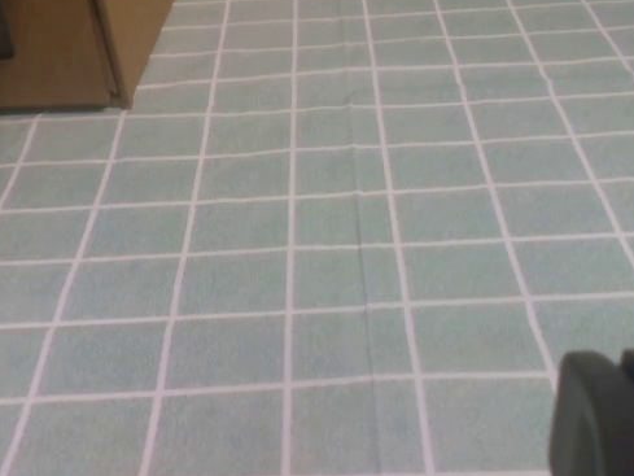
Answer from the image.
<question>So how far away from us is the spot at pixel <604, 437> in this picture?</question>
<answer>0.085 m</answer>
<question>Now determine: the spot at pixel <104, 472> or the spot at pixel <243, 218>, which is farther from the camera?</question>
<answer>the spot at pixel <243, 218></answer>
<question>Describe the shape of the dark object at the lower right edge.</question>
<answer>It is a long, upright form with a rounded top.</answer>
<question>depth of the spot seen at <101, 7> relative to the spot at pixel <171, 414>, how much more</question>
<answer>0.139 m</answer>
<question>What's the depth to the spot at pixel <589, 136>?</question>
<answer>0.398 m</answer>
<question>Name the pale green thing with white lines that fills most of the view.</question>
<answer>a checked cloth surface</answer>
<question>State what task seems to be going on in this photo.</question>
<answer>No clear task can be seen, as the view shows mostly an empty surface.</answer>
